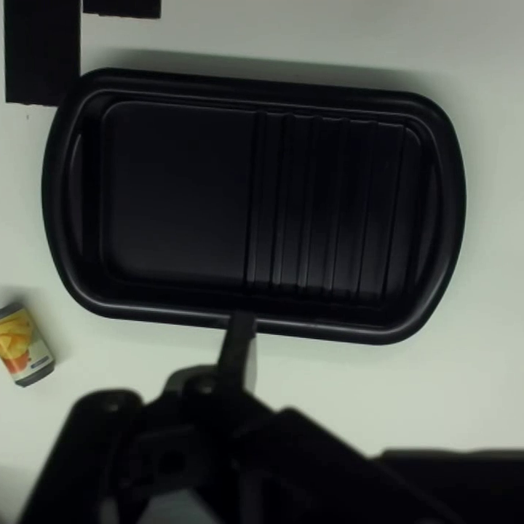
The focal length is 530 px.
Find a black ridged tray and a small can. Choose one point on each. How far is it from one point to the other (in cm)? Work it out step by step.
Black ridged tray: at (256, 203), depth ~ 33.8 cm
Small can: at (19, 345), depth ~ 35.3 cm
Offset in the image plane ~ 18.3 cm
Depth offset = 35.3 - 33.8 = 1.5 cm
Straight-line distance = sqrt(offset in the image plane**2 + depth offset**2) = sqrt(18.3**2 + 1.5**2) = 18.4 cm
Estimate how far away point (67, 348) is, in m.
0.38
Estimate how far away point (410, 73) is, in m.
0.32
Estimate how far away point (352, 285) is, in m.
0.34
